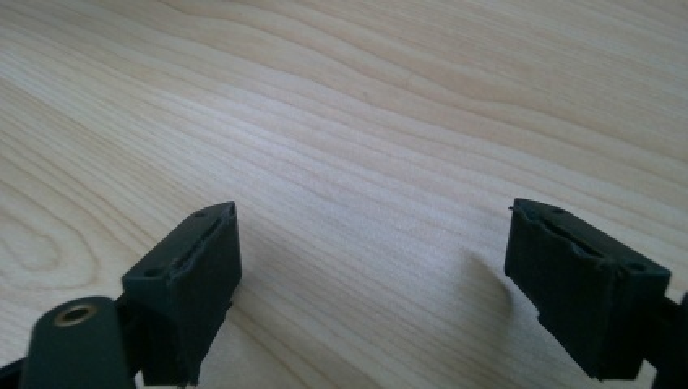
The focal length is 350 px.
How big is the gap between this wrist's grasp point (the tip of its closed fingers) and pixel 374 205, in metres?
0.006

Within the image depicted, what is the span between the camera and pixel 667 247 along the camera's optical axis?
113 millimetres

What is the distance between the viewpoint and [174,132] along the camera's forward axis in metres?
0.13

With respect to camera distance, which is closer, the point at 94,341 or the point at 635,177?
the point at 94,341

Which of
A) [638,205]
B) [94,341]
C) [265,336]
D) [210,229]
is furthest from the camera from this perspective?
[638,205]

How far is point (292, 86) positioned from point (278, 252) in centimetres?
6.9

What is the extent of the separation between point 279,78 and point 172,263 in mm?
99

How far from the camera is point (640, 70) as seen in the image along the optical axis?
15.1 cm

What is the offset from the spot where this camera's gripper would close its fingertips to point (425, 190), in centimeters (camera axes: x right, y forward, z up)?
(1.9, 0.7, 1.0)

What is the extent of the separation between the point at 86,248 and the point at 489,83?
0.513ft

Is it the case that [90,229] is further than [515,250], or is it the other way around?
[90,229]

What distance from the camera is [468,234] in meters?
0.11

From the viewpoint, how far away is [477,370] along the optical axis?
9.4cm

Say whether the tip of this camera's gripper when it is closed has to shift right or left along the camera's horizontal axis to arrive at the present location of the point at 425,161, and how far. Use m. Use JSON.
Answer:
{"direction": "right", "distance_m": 0.021}

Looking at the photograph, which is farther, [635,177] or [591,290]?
[635,177]

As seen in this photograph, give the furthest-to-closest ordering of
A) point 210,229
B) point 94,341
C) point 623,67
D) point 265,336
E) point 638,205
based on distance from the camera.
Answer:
point 623,67 > point 638,205 > point 265,336 > point 210,229 > point 94,341

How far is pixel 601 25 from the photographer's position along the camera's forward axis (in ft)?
0.54

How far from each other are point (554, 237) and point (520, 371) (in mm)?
44

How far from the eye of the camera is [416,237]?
0.365 feet

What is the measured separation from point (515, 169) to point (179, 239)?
11.0cm

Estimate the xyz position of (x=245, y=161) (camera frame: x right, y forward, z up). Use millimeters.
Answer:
(-34, 122, 12)

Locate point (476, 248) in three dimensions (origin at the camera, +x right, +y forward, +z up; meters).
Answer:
(0.042, 0.110, -0.017)

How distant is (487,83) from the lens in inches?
5.69

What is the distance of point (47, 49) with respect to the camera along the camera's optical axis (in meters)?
0.15

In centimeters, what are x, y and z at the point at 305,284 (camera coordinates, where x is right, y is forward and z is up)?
(-1.1, 10.3, -2.6)

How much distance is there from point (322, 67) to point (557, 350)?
12.8 cm

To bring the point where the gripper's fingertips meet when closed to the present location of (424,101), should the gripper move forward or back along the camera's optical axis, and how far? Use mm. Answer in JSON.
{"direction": "forward", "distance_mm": 26}
